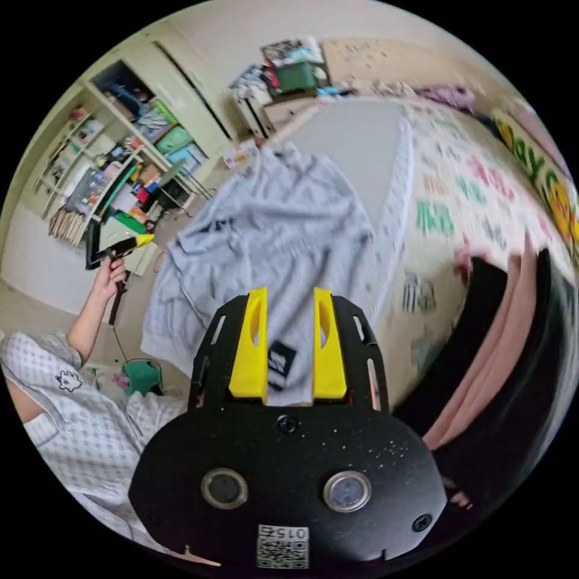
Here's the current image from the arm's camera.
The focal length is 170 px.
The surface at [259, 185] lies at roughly 43 centimeters from the camera.
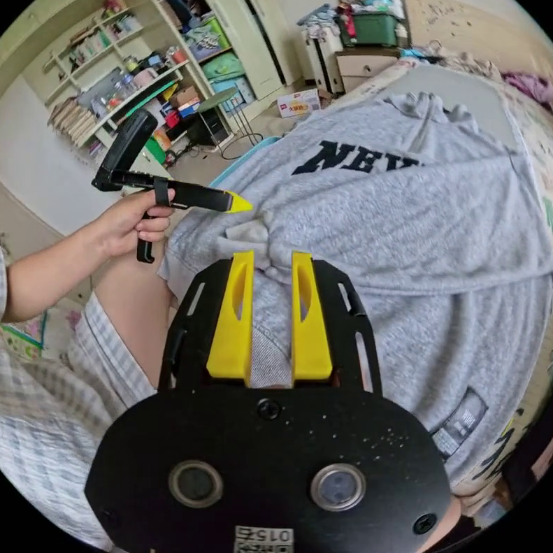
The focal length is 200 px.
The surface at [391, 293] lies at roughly 19 centimeters from the camera.
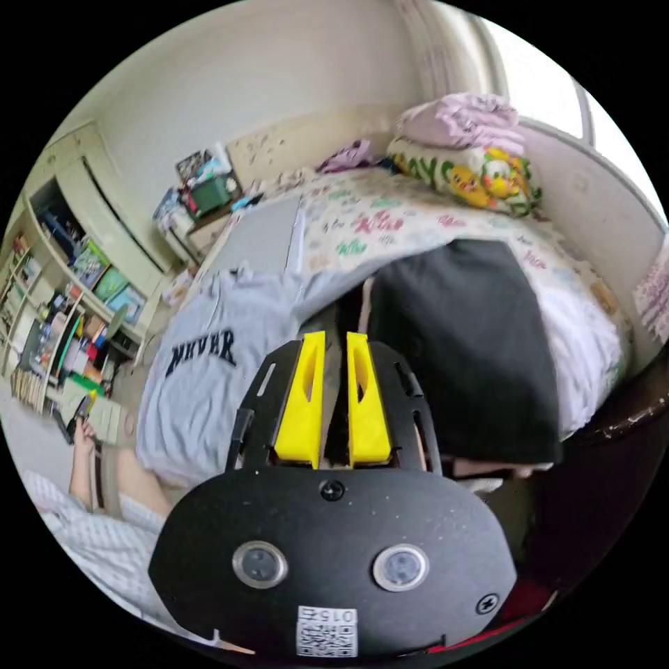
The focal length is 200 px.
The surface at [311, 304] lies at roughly 45 centimeters from the camera.
